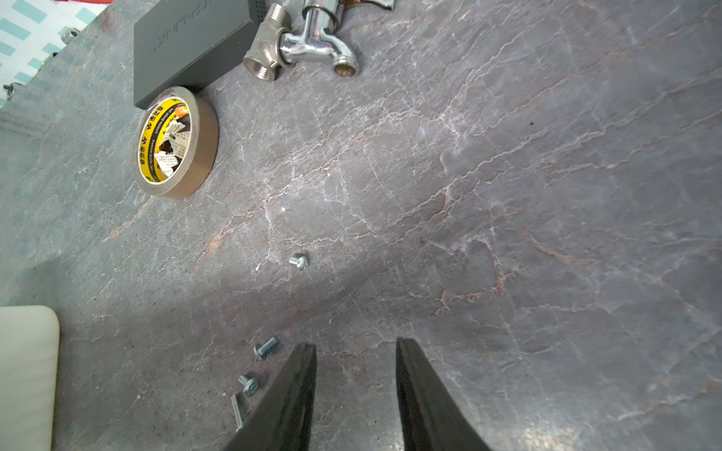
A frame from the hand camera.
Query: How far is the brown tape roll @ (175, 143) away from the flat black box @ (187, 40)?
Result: about 10cm
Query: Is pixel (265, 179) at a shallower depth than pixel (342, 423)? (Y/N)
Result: N
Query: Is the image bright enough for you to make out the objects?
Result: Yes, it is adequately lit.
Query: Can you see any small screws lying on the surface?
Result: Yes, there are a few small metal screws on the surface.
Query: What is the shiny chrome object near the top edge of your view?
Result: It is a metal water tap.
